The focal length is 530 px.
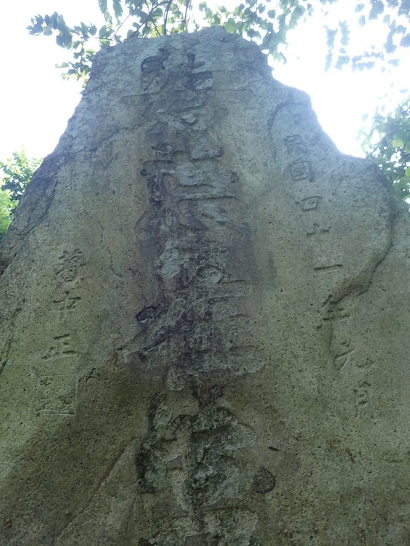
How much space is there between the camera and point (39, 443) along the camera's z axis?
1738 millimetres

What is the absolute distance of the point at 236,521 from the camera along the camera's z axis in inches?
62.9

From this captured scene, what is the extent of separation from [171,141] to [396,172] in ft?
10.2

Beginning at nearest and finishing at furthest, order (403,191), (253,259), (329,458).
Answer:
(329,458), (253,259), (403,191)

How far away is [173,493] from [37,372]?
66 cm

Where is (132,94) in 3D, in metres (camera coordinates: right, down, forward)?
(-0.34, -0.84, 2.56)

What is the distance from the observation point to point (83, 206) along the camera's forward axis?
222cm

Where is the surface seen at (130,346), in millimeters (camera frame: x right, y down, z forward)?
(-271, 267, 1906)

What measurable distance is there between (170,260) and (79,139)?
784 mm

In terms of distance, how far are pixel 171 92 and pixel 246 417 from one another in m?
1.57

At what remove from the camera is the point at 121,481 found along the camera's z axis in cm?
167

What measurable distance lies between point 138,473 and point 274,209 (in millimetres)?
1123

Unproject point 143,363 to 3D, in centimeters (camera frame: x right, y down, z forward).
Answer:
(-22, 32, 188)

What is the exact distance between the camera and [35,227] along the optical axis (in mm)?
2221

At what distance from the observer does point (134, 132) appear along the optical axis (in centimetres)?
243

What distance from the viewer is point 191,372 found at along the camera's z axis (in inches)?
73.3

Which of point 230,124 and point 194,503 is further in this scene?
point 230,124

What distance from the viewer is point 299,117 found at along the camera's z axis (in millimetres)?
2337

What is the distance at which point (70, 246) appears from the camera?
2.13 metres

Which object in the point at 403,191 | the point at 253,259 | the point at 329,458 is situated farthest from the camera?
the point at 403,191

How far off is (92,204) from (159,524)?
4.21ft

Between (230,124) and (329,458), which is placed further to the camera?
(230,124)

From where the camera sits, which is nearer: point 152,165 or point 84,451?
point 84,451
